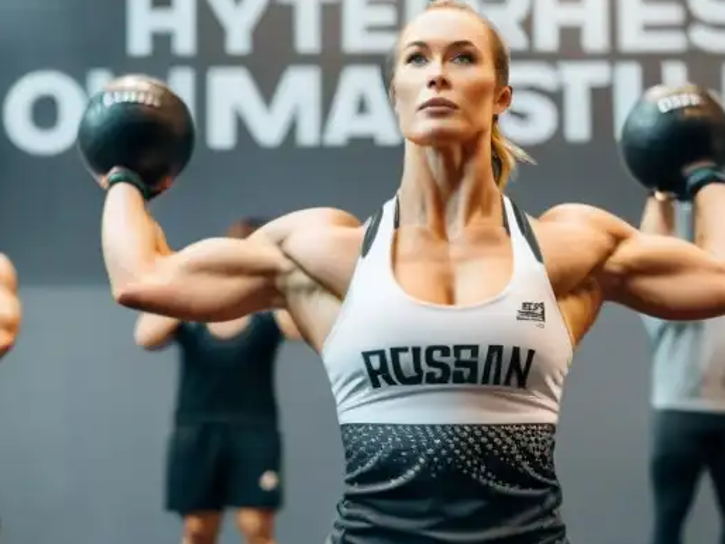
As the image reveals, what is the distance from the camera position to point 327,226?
68.7 inches

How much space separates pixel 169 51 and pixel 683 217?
2.93m

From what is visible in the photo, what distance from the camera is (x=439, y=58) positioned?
5.34 ft

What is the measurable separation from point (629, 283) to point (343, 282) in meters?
0.40

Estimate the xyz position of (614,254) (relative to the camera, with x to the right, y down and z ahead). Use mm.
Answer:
(348, -24, 1742)

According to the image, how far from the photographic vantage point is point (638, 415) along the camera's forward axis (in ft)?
20.0

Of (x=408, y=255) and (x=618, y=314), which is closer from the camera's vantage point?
(x=408, y=255)

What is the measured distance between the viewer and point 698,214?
186cm

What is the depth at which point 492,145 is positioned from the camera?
1851mm

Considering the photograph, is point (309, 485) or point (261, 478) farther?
point (309, 485)

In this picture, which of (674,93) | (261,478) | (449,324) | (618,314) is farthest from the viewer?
(618,314)

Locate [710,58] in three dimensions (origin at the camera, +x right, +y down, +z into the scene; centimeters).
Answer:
(170, -104, 610)

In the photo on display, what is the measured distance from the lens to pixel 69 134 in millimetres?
6282

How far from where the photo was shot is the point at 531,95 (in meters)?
6.17

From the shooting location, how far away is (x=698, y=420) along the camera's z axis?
419cm

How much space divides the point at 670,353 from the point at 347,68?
2.59 meters

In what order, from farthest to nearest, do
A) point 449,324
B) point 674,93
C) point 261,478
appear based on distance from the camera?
point 261,478 > point 674,93 > point 449,324

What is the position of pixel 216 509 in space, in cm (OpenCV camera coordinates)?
(-49, 79, 430)

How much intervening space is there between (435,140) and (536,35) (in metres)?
4.71

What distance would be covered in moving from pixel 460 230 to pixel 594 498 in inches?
181

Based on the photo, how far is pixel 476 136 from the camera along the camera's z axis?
167 centimetres

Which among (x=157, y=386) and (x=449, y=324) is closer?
(x=449, y=324)

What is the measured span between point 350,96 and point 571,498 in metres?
2.22
